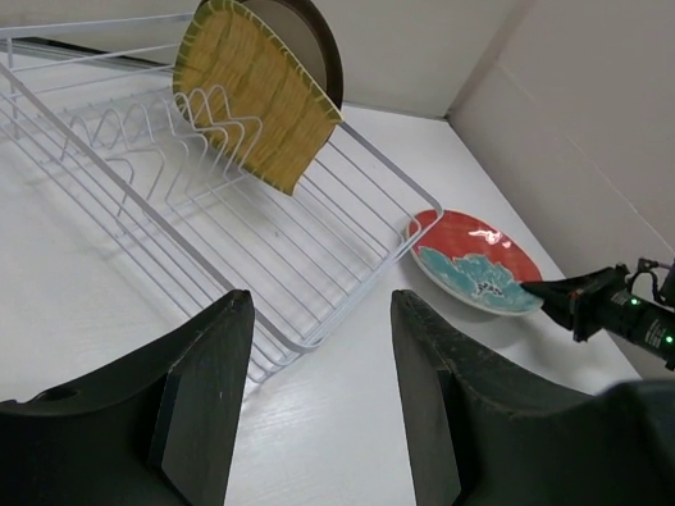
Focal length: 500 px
point (272, 310) distance from lens (metres): 0.52
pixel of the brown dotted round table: not in view
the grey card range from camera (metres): not in view
distance from camera to the red plate (metres): 0.71
